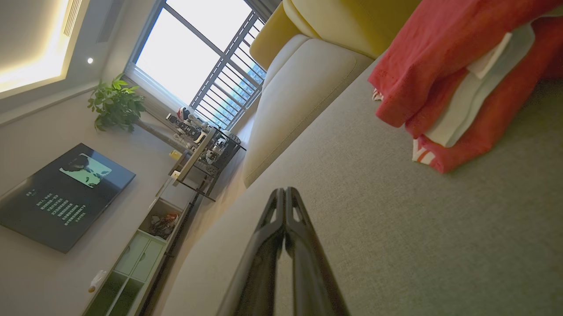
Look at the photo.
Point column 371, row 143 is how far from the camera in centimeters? 23 cm
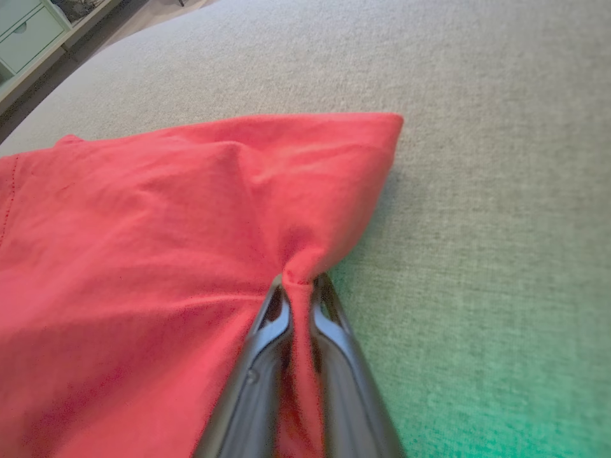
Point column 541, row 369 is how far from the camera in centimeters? 7 cm
